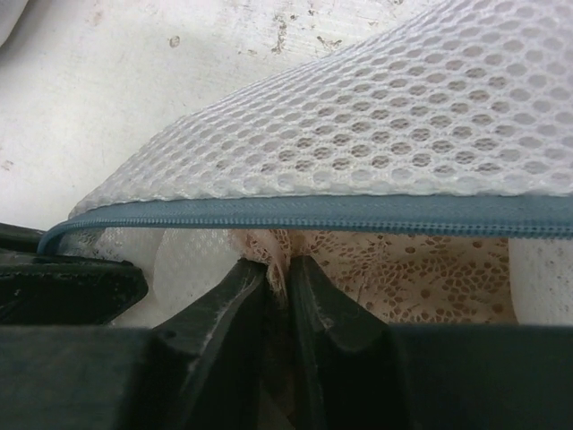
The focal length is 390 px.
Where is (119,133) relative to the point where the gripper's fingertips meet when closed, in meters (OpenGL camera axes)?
(-0.090, 0.064, -0.066)

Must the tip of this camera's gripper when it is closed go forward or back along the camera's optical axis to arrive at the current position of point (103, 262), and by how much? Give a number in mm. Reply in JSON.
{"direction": "back", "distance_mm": 31}

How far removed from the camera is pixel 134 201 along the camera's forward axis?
0.09 metres

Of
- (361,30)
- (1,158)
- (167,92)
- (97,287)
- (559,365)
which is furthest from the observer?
(1,158)

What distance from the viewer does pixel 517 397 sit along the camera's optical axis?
30 millimetres

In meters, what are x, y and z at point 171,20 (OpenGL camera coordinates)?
(-0.065, 0.110, -0.217)

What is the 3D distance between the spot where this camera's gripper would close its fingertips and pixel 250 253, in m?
0.03

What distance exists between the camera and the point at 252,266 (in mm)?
123

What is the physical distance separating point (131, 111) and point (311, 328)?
18.2cm

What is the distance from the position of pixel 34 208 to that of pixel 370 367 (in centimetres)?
24.1

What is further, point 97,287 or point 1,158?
point 1,158

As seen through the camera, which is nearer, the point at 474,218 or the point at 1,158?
the point at 474,218

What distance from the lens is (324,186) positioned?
7.5 centimetres

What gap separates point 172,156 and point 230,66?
0.410ft

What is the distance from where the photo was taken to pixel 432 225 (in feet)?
0.22

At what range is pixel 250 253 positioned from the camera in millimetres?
124

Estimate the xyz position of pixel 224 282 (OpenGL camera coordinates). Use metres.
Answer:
(-0.017, -0.019, -0.109)

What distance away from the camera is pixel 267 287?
0.12 meters

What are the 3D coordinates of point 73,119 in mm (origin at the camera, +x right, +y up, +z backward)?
(-124, 56, -225)

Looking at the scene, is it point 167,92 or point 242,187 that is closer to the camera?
point 242,187

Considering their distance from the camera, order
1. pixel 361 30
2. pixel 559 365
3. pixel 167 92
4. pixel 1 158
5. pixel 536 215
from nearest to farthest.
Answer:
pixel 559 365, pixel 536 215, pixel 361 30, pixel 167 92, pixel 1 158

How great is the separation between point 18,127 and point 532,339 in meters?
0.28

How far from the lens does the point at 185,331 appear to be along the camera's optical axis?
0.07 meters

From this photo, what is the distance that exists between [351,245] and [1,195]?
0.699 feet

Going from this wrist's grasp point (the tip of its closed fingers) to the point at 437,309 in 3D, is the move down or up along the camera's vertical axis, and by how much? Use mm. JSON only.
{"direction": "down", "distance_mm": 20}

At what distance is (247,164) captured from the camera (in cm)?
8.4
